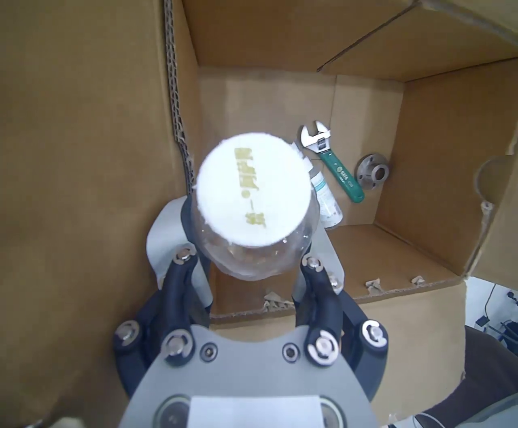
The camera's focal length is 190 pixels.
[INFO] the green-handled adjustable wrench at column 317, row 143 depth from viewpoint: 28 cm.
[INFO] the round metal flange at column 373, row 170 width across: 6 cm.
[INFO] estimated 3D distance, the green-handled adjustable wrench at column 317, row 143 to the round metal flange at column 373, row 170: 10 cm.
